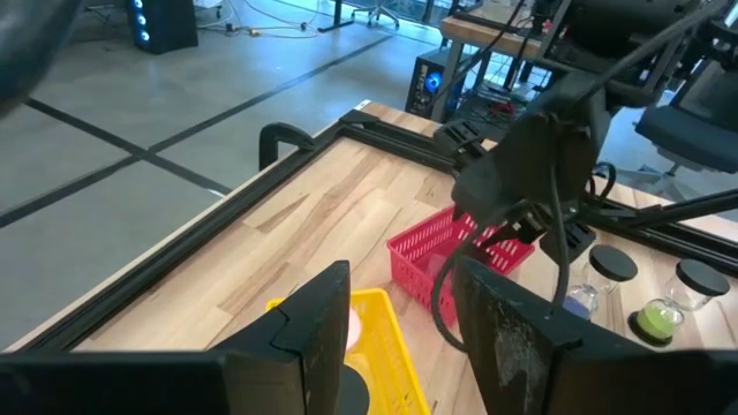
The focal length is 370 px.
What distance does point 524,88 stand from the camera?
10.180 feet

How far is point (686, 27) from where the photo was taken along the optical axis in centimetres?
21.9

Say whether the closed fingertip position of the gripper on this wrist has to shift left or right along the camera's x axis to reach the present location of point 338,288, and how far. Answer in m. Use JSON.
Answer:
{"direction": "left", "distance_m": 0.017}

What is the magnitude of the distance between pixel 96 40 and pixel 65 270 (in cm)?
273.4

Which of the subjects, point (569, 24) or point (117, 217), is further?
point (117, 217)

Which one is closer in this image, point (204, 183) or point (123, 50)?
point (204, 183)

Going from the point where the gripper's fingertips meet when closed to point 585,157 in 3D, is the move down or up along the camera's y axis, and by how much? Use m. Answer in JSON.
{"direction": "up", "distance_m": 0.053}

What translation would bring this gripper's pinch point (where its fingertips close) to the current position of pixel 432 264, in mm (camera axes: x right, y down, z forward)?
(67, 47, 357)

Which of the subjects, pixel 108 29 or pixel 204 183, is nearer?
pixel 204 183

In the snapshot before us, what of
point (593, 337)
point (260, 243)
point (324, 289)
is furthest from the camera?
point (260, 243)

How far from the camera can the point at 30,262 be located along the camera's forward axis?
54.76 inches

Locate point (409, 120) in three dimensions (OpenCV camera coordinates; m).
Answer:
(0.082, -0.193, 0.791)

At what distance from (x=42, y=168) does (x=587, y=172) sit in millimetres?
2371

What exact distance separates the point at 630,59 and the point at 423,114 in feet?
7.567

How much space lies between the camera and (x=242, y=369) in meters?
0.036

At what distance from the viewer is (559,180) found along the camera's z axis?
0.811ft

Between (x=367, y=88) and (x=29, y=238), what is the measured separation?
8.086ft

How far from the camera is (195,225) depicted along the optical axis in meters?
0.448

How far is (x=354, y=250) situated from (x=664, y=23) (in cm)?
36.3

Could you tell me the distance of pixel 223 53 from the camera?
3345mm

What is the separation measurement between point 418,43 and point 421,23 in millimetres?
487

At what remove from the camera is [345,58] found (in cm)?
370.0

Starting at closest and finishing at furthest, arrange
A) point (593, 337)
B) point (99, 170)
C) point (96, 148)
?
point (593, 337) < point (99, 170) < point (96, 148)

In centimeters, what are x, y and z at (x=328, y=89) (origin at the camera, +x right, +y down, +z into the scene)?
(-35.5, -100.1, 305.7)

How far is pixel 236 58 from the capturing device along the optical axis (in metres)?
3.319

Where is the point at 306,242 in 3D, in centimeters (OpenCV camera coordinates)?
(-8.3, 4.0, 47.7)

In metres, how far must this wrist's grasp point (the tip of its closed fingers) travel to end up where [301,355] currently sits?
0.057
